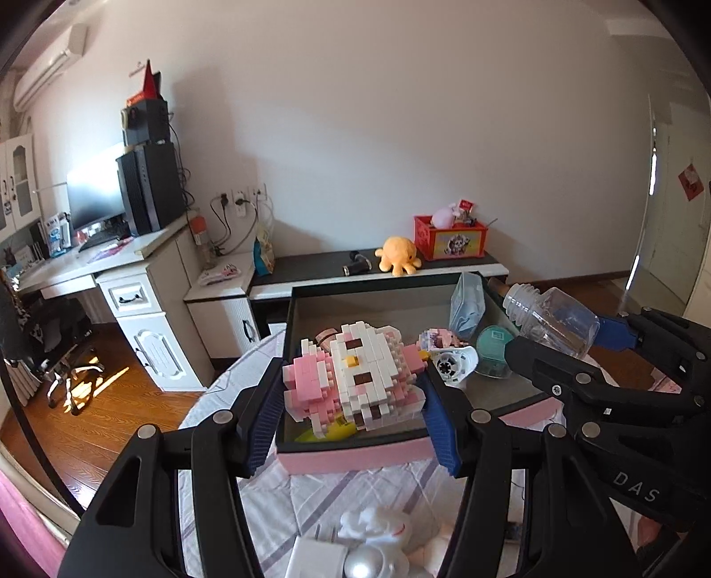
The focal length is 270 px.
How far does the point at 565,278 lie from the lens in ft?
5.630

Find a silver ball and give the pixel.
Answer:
(376,563)

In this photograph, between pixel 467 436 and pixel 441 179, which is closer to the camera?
pixel 467 436

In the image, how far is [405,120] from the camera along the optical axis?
110.2 centimetres

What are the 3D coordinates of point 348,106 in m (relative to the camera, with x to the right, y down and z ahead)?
(-0.005, -0.851, 1.049)

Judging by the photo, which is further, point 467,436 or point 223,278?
point 223,278

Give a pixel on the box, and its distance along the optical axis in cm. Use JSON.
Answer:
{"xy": [351, 456], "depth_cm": 18.6}

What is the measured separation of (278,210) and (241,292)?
1.530 feet

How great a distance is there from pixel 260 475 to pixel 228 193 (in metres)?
1.274

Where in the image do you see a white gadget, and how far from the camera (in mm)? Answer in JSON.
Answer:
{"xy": [453, 363], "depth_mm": 257}

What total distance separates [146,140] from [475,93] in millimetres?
1569

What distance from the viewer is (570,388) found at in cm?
7.5

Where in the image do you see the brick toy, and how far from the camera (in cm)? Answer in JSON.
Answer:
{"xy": [356, 378], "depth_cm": 9.4}

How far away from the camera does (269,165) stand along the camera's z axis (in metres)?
1.139

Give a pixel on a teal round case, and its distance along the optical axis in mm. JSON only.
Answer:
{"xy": [491, 351], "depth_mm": 268}

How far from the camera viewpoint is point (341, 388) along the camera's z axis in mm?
92

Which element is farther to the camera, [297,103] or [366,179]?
[366,179]

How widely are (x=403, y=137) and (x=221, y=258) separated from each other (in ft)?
3.498

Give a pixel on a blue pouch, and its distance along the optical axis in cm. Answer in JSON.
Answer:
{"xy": [467, 304], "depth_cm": 31.7}

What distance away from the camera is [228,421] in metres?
0.071

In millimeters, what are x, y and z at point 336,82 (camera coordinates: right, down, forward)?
(-58, -960, 982)

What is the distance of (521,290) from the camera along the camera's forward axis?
123 millimetres

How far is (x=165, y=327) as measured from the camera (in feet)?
2.912
